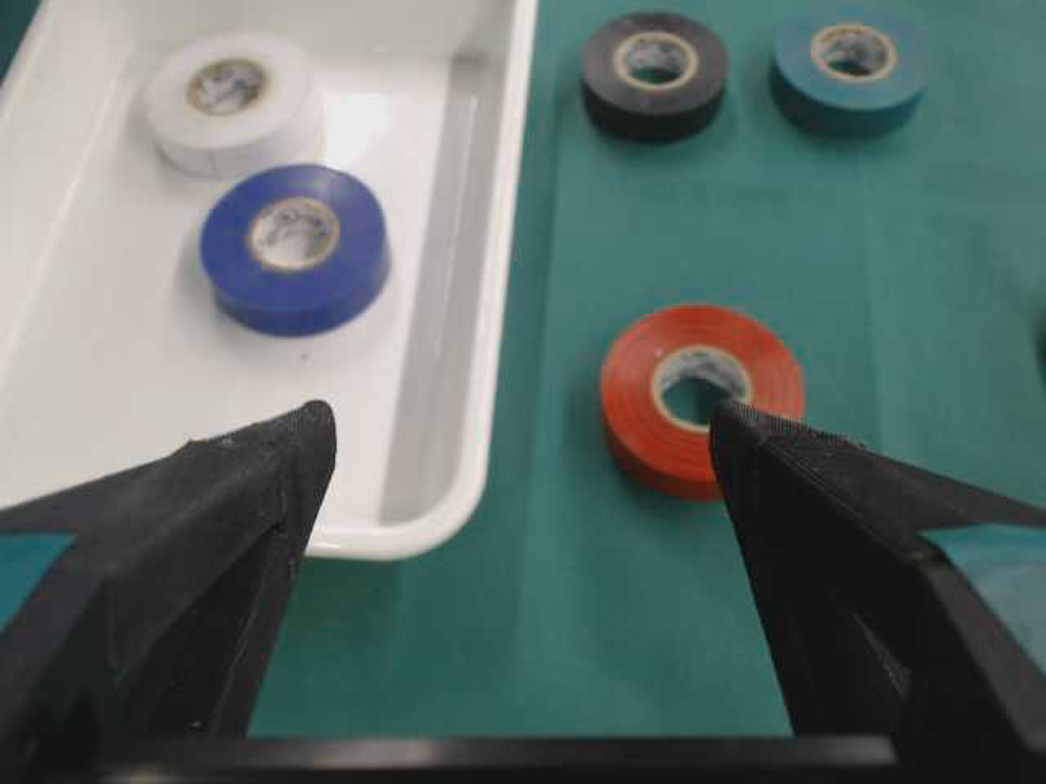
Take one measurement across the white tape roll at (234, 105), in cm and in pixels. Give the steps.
True span: about 7.5 cm
Edge pixels: (153, 129), (315, 78)
Apparent span = sqrt((315 - 153)^2 + (129 - 78)^2) = 170 px
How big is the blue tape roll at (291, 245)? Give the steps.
True span: about 7.2 cm
Edge pixels: (204, 263), (384, 238)
Apparent span = sqrt((384 - 204)^2 + (263 - 238)^2) = 182 px
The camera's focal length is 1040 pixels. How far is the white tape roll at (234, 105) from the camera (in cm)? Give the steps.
Depth = focal length * true span / apparent span = 1040 * 7.5 / 170 = 45.9 cm
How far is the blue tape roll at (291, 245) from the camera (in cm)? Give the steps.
Depth = focal length * true span / apparent span = 1040 * 7.2 / 182 = 41.1 cm
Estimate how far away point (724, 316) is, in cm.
40.0
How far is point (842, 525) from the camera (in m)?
0.111
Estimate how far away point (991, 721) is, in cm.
8.7
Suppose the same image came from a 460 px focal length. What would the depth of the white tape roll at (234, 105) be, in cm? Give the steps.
Depth = focal length * true span / apparent span = 460 * 7.5 / 170 = 20.3 cm
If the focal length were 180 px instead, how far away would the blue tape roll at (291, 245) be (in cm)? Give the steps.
Depth = focal length * true span / apparent span = 180 * 7.2 / 182 = 7.1 cm
